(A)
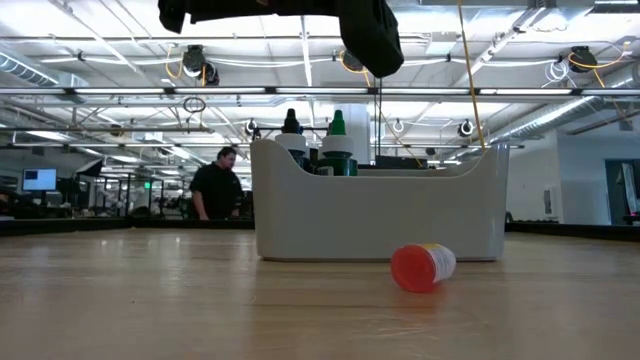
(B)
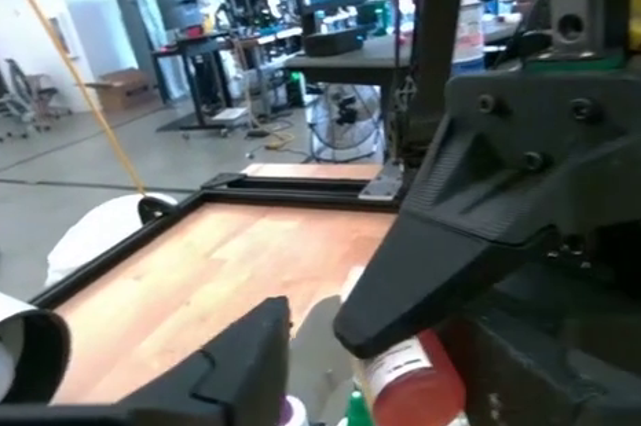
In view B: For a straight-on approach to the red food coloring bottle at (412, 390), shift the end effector 0.8 cm right and 0.4 cm down.
